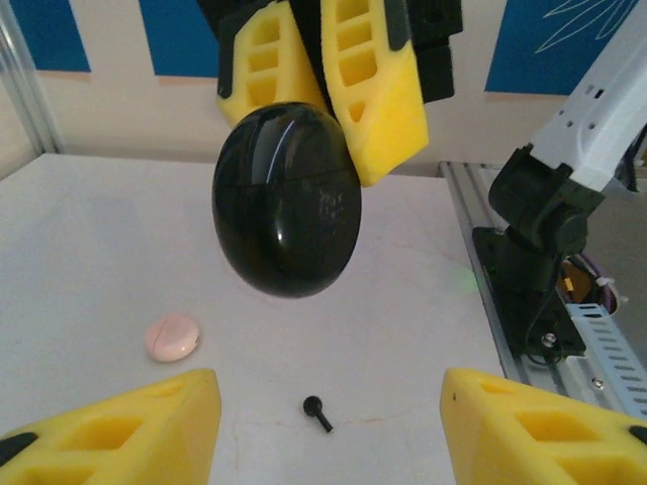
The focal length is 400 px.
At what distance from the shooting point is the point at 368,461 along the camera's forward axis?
0.30 metres

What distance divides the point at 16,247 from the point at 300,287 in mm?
548

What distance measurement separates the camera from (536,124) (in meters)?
0.65

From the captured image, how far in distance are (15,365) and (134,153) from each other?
486 mm

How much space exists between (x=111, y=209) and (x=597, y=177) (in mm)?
580

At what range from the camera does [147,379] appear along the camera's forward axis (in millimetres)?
347

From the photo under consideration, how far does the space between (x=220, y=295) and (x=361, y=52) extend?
0.36m

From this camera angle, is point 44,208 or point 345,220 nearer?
point 345,220

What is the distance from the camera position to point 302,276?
9.1 cm

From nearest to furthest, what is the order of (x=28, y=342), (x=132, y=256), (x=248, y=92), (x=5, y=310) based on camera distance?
(x=248, y=92)
(x=28, y=342)
(x=5, y=310)
(x=132, y=256)

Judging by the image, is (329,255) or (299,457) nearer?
(329,255)

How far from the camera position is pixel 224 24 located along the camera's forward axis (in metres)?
0.14

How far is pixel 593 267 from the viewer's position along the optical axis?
0.46 m

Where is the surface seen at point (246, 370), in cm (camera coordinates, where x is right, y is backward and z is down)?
(-7.0, -35.7, 11.5)

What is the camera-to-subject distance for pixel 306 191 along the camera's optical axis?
90 millimetres

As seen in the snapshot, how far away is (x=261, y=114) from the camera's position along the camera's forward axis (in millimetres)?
92

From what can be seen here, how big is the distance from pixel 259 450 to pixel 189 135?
57.7 cm

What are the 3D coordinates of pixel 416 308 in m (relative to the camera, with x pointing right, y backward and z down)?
(0.097, -0.421, 0.071)

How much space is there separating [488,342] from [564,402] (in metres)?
0.35

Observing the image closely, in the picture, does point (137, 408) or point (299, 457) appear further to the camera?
point (299, 457)

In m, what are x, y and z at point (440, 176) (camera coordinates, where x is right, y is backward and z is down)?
(0.200, -0.685, -0.113)

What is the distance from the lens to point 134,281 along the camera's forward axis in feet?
1.46

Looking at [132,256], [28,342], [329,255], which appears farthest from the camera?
[132,256]
